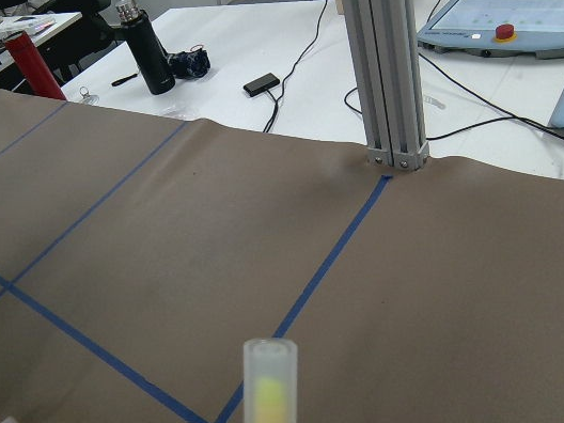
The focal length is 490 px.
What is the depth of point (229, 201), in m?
0.668
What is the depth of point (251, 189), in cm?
67.0
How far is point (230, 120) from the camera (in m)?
1.038
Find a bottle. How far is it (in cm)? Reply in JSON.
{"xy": [147, 51], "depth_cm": 118.1}
